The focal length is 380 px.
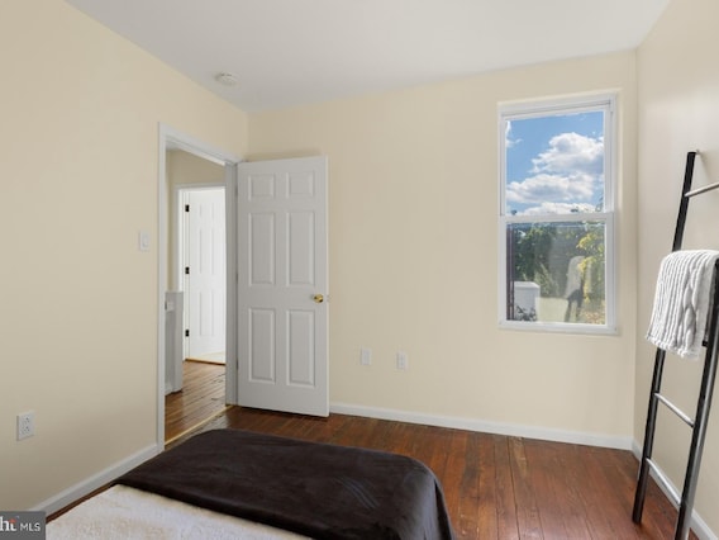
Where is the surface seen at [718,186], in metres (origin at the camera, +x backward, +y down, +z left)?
(-1.42, -0.32, -1.37)

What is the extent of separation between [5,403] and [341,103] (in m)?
2.79

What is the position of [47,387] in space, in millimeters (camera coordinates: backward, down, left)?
(-1863, 577, 1534)

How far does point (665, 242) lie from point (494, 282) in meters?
1.00

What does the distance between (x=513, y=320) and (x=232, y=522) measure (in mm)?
2268

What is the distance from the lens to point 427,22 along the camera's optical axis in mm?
2104

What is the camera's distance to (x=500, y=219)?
272 cm

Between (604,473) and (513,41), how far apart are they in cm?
263

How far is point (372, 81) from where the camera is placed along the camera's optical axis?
2.80 m

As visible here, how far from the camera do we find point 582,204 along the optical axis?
8.47 ft

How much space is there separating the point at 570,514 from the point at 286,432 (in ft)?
5.98

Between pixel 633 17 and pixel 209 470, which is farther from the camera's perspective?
pixel 633 17

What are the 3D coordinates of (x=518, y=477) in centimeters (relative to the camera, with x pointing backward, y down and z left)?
(-215, 119, -92)

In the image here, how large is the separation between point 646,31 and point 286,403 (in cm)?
351

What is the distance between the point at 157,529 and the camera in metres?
1.00

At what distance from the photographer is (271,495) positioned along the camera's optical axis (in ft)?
3.75

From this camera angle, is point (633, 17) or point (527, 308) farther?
point (527, 308)

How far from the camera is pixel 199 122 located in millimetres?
2842

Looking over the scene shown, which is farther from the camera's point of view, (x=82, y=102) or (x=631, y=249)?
(x=631, y=249)

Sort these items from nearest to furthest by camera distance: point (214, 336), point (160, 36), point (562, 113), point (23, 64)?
point (23, 64) → point (160, 36) → point (562, 113) → point (214, 336)

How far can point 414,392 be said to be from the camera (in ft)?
9.52

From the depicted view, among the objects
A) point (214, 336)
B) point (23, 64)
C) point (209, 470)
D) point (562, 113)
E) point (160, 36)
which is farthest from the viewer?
point (214, 336)

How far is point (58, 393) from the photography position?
1.91 meters
